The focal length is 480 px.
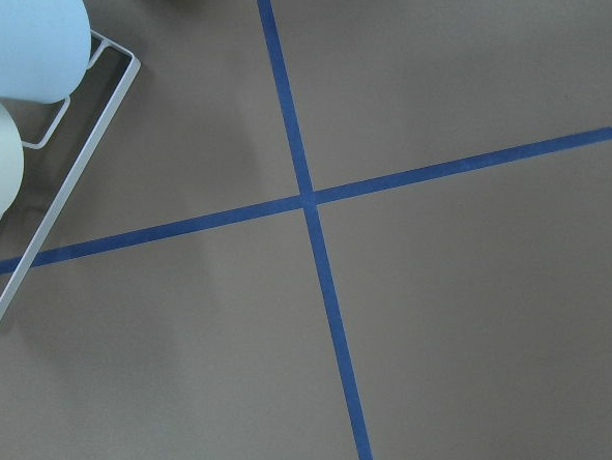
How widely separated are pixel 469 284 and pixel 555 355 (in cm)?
8.3

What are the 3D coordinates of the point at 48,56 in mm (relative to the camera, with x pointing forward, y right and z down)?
(246, -131, -88)

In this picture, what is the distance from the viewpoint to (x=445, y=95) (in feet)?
1.172

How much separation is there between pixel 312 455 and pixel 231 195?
0.200 meters

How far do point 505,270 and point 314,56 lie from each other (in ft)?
0.696

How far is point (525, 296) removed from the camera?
1.163 feet

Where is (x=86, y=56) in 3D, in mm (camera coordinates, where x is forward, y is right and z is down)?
(265, -120, -95)

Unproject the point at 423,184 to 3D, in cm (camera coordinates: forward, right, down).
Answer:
(35.6, 8.6, -3.3)

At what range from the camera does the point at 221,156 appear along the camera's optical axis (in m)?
0.355

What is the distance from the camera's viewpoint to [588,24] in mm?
360

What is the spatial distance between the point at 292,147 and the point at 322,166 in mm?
26

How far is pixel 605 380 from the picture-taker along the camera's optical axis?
35.3 cm

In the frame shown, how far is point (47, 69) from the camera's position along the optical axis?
0.249 m

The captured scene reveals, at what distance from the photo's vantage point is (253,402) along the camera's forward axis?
0.351 meters

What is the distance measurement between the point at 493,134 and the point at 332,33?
0.140 meters

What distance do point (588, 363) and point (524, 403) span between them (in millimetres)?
56

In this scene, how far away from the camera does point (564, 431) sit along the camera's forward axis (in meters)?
0.352

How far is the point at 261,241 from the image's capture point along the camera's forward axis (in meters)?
0.354
